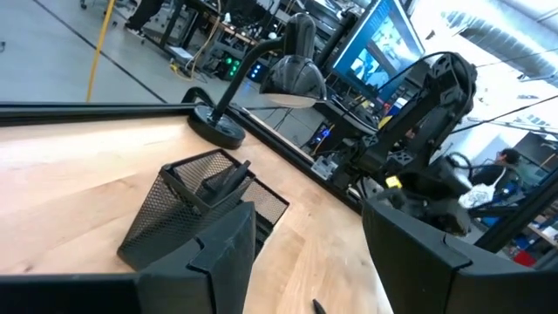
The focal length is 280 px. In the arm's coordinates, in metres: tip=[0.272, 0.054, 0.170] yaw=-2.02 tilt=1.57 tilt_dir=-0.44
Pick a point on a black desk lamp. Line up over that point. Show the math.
Black desk lamp: at (293, 85)
Where the gripper would land: below the picture
Gap right in the picture ≈ 0.001 m
Gap up in the picture ≈ 0.415 m
Picture right, in the arm's axes = (cos(yaw), sin(yaw)) = (cos(-2.02), sin(-2.02)) = (-0.434, -0.901)
Picture up, in the arm's axes = (-sin(yaw), cos(yaw)) = (0.901, -0.434)
Move = gap right · picture right + gap up · picture up = 0.001 · (-0.434, -0.901) + 0.415 · (0.901, -0.434) = (0.373, -0.181) m
Goal = tip + move = (0.272, 0.054) + (0.373, -0.181) = (0.645, -0.127) m
Distance to move = √(0.373² + (-0.181)²) = 0.415 m
Lined up before moving (within 0.02 m)? 0.415 ≥ 0.02, so no
